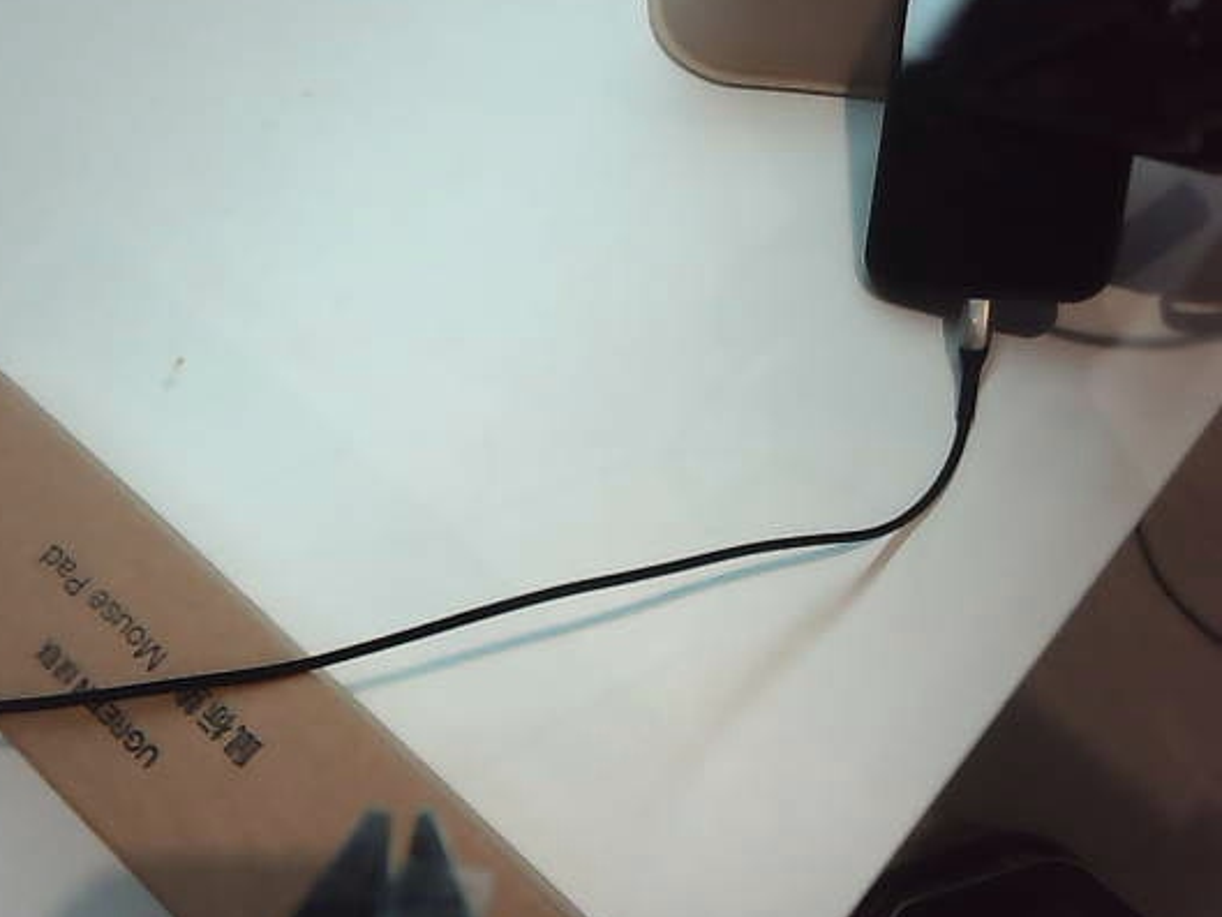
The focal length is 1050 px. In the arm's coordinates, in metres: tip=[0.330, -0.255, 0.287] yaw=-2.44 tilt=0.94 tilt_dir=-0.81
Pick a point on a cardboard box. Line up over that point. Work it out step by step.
Cardboard box: at (91, 638)
Spot straight below the gripper: (515, 891)
Gap right in the image ≈ -0.118 m
Gap up in the image ≈ 0.062 m
Image right, in the arm's axes = (cos(yaw), sin(yaw)) = (cos(-2.44), sin(-2.44)) = (-0.764, -0.645)
Image up, in the arm's axes = (-sin(yaw), cos(yaw)) = (0.645, -0.764)
Move = gap right × image right + gap up × image up = -0.118 × (-0.764, -0.645) + 0.062 × (0.645, -0.764) = (0.130, 0.029) m
New position = tip + move = (0.330, -0.255) + (0.130, 0.029) = (0.460, -0.226) m
Length of the move = √(0.130² + 0.029²) = 0.133 m
Already lined up (within 0.02 m)? 0.133 ≥ 0.02, so no
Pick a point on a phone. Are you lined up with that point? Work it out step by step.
Phone: at (1003, 95)
Spot straight below the gripper: (515, 891)
Gap right in the image ≈ 0.166 m
Gap up in the image ≈ 0.260 m
Image right, in the arm's axes = (cos(yaw), sin(yaw)) = (cos(-2.44), sin(-2.44)) = (-0.764, -0.645)
Image up, in the arm's axes = (-sin(yaw), cos(yaw)) = (0.645, -0.764)
Move = gap right × image right + gap up × image up = 0.166 × (-0.764, -0.645) + 0.260 × (0.645, -0.764) = (0.041, -0.306) m
New position = tip + move = (0.330, -0.255) + (0.041, -0.306) = (0.371, -0.561) m
Length of the move = √(0.041² + (-0.306)²) = 0.309 m
Lined up (within 0.02 m)? 0.309 ≥ 0.02, so no
